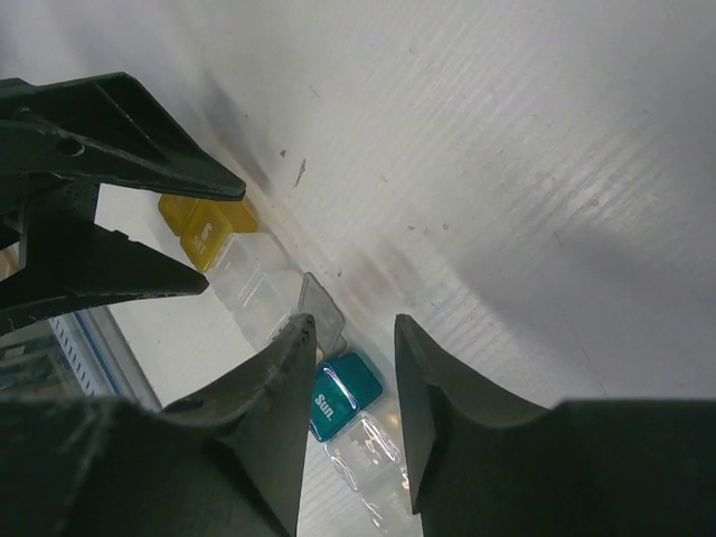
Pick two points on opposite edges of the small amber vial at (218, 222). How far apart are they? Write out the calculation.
Physical size ≈ 4.4 cm
Opposite edges: (184, 249), (242, 204)
Apparent size = √((242 - 184)² + (249 - 204)²) = 73 px
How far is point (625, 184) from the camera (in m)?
0.148
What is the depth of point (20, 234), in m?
0.214
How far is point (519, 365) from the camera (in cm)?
17.8
